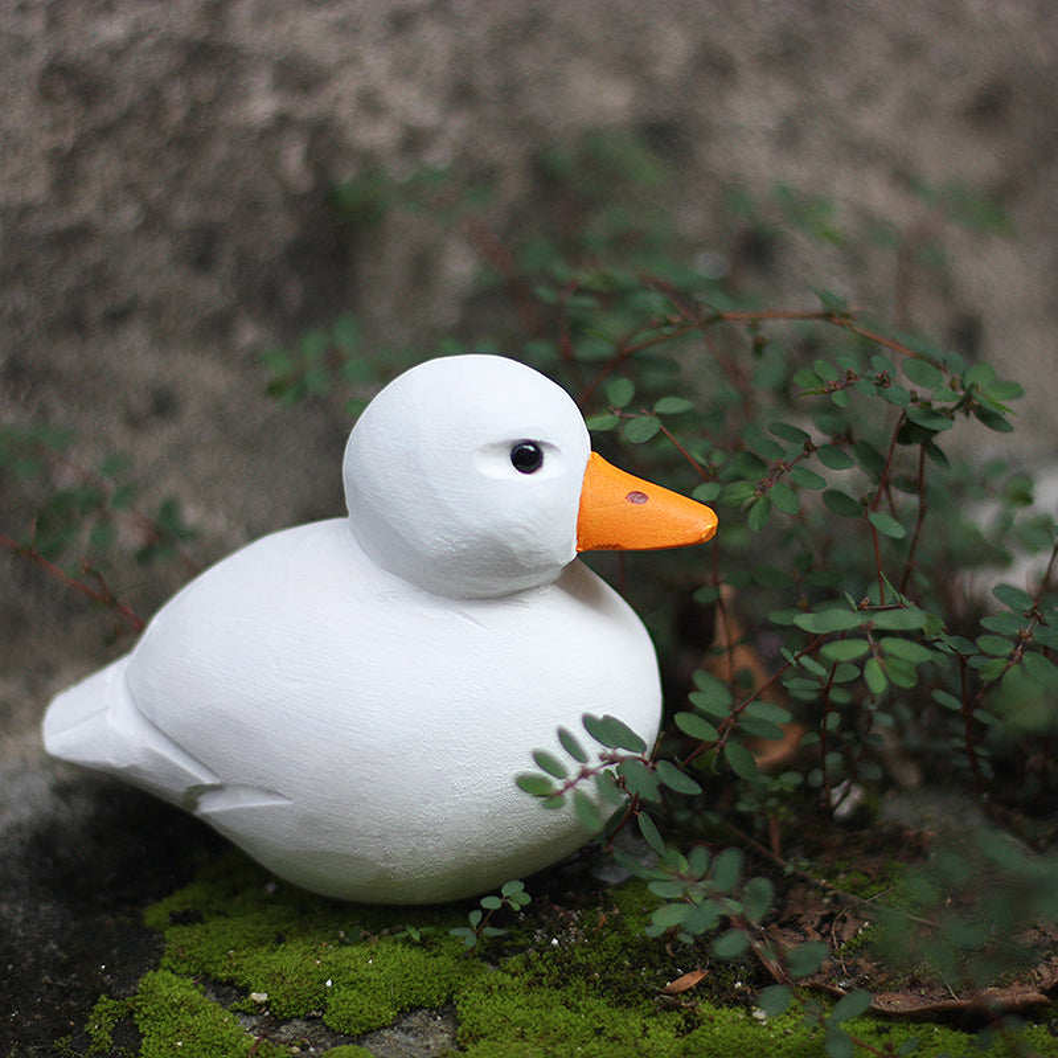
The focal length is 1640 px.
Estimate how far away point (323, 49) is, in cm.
52.5
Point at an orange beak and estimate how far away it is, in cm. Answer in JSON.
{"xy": [636, 513], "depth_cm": 38.5}
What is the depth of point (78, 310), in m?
0.499
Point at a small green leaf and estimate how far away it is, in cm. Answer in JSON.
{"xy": [829, 620], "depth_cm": 34.8}
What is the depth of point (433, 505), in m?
0.371
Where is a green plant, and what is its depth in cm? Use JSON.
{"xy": [488, 911], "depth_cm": 40.3}
